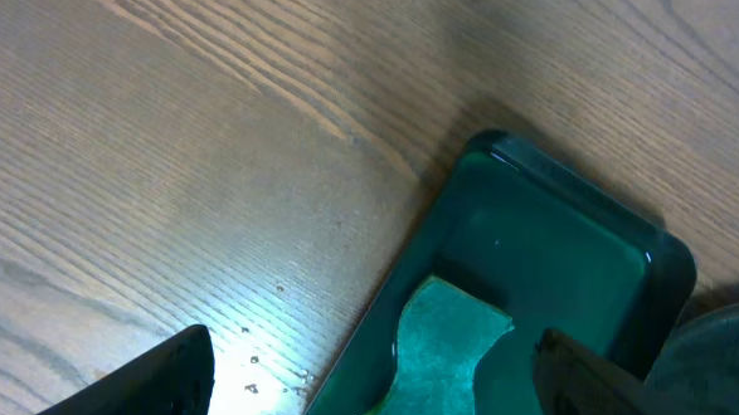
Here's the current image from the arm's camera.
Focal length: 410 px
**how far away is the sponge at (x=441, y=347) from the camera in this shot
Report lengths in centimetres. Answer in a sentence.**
The scene depth at the sponge at (x=441, y=347) is 27.3 cm.

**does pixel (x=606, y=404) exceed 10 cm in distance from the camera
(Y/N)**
N

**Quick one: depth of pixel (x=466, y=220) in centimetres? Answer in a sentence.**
The depth of pixel (x=466, y=220) is 30.6 cm.

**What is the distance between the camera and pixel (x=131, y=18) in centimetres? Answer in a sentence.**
The distance from the camera to pixel (x=131, y=18) is 30.1 cm.

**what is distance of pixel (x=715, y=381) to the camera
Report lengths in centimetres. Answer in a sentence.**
The z-distance from the camera to pixel (x=715, y=381) is 31.3 cm.

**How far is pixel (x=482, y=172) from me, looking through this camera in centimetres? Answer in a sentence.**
In this image, the depth of pixel (x=482, y=172) is roughly 30.8 cm.

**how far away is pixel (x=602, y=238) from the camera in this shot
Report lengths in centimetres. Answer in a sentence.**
From where the picture was taken, pixel (x=602, y=238) is about 31.2 cm away.

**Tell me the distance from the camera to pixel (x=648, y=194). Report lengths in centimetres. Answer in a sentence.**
The camera is separated from pixel (x=648, y=194) by 32.1 cm.

